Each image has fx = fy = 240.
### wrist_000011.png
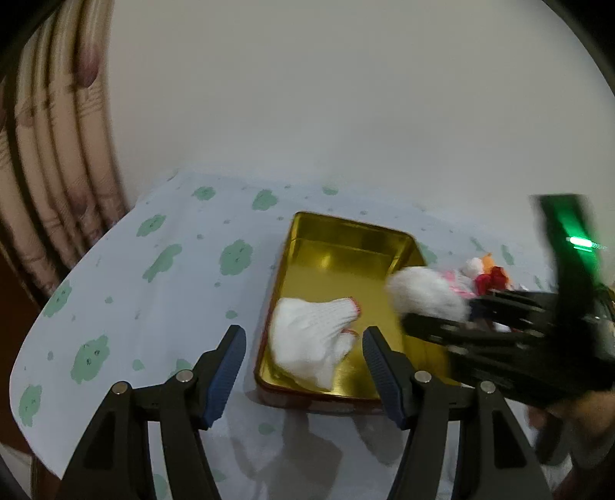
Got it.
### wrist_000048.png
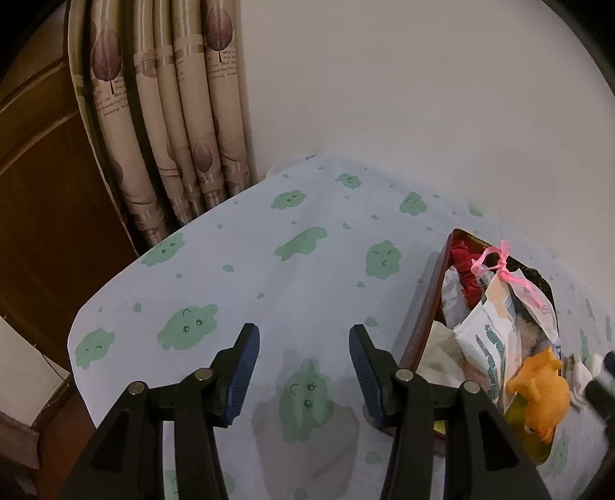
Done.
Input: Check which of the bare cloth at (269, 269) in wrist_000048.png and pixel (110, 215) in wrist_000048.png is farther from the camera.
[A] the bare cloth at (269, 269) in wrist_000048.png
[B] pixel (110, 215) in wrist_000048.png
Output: [B]
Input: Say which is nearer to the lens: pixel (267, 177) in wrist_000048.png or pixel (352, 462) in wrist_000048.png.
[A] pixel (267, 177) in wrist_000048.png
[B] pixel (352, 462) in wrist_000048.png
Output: [B]
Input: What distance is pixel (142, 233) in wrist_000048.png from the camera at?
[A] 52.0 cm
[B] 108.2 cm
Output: [A]
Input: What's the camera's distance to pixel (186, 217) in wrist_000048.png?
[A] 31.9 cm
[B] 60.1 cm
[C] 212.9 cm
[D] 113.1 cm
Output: [B]
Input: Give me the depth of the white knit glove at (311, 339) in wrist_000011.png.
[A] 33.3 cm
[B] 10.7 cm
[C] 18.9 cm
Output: [C]
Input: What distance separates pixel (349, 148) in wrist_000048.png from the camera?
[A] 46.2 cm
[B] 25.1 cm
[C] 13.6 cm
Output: [A]
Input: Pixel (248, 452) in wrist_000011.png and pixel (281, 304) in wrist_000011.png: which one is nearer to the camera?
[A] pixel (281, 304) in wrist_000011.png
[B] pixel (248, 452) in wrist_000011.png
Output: [B]
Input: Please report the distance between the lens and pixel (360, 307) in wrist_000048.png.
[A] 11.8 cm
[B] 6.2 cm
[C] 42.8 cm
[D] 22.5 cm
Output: [D]
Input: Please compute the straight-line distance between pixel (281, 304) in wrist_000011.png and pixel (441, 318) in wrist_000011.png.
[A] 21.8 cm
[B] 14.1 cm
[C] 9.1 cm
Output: [B]
